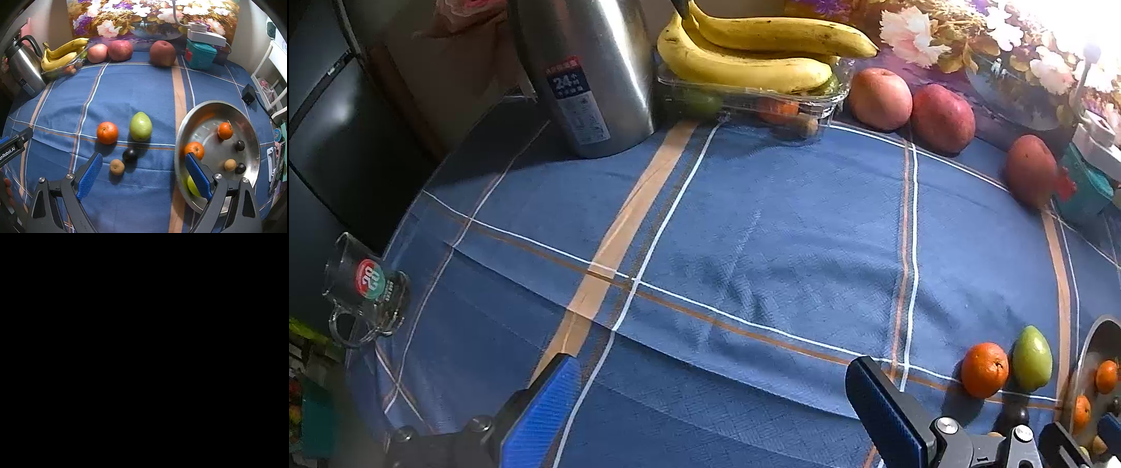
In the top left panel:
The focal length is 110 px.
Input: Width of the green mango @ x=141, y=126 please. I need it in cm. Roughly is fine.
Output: About 4 cm
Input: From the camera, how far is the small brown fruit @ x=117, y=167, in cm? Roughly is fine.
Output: About 16 cm
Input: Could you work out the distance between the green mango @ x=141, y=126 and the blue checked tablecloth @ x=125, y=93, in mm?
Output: About 103 mm
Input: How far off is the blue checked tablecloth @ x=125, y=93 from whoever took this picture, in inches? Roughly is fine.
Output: About 9 in
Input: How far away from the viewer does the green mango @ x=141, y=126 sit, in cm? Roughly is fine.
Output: About 17 cm
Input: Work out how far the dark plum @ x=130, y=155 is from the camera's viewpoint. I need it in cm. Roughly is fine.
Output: About 17 cm
